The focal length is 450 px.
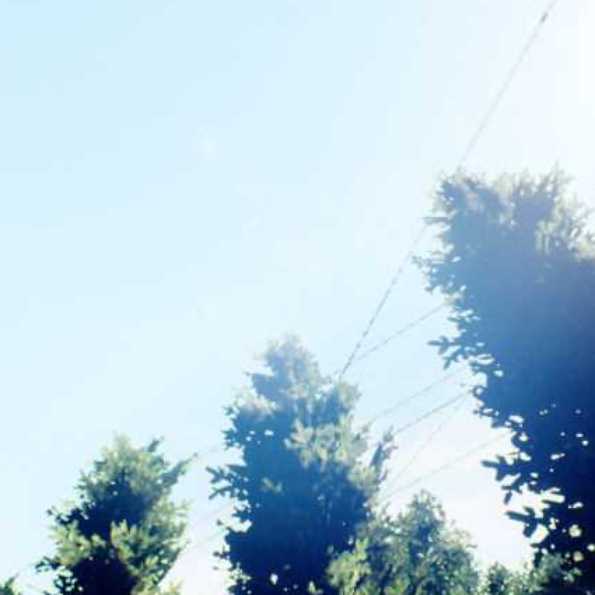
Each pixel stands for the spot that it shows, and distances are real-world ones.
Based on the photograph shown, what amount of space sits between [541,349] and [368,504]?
407cm

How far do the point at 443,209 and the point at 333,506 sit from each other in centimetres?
638

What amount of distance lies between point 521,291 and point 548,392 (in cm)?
152

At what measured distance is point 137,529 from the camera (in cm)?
1162

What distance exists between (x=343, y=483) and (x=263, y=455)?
1880 millimetres

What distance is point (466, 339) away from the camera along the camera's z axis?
6790mm

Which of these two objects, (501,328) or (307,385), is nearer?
(501,328)

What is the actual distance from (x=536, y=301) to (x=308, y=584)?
549cm

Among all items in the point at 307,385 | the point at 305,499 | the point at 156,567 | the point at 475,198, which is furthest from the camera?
the point at 156,567

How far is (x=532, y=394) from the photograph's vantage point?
19.7ft

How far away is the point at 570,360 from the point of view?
5.34 metres

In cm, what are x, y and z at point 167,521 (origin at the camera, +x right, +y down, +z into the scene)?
(-317, 564, 1186)

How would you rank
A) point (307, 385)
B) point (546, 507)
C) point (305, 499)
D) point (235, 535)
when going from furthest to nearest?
point (307, 385)
point (235, 535)
point (305, 499)
point (546, 507)

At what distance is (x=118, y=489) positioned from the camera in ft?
38.0

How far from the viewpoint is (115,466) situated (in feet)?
37.8

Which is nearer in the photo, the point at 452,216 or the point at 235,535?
the point at 235,535

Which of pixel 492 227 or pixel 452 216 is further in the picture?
pixel 452 216

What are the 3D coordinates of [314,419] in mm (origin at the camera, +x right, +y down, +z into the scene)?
(398, 2415, 8963)

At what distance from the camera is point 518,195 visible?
744 cm

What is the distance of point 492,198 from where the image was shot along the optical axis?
841cm

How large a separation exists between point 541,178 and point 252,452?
783 cm

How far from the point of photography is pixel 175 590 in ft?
32.6

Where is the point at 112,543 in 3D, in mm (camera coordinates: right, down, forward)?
(-4267, 5834, 11334)
